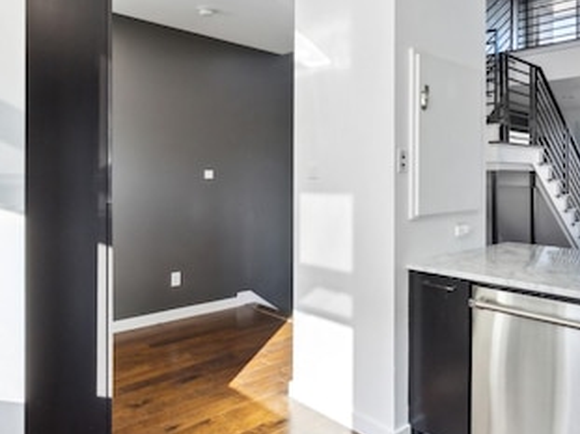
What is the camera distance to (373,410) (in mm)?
2697

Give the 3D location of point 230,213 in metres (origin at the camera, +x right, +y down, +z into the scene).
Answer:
(-0.58, -0.06, 5.34)

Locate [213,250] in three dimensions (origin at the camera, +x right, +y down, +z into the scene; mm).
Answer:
(-728, 322, 5250)

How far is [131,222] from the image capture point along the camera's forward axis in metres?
4.74

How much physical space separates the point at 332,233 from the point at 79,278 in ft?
4.41

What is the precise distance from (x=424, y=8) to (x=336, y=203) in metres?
1.23

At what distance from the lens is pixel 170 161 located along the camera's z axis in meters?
4.92

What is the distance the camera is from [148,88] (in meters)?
4.75

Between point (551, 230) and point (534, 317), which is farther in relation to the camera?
point (551, 230)

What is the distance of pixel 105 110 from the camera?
216 centimetres

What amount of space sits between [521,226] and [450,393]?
2995mm

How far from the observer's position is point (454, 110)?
2.77 meters

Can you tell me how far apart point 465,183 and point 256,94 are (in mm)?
3140

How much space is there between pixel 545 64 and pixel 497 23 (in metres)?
0.84

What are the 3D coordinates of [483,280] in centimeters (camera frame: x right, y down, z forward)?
(92, 30, 220)

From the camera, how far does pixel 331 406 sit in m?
2.95

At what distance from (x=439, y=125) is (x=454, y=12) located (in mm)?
747

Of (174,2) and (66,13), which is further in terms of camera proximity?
(174,2)

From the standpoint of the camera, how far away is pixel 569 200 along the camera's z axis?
17.8ft

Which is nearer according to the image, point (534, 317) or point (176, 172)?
point (534, 317)

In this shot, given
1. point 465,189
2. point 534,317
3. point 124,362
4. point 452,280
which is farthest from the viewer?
point 124,362

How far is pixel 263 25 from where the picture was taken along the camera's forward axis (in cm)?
451

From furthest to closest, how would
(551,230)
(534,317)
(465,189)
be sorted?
(551,230) → (465,189) → (534,317)
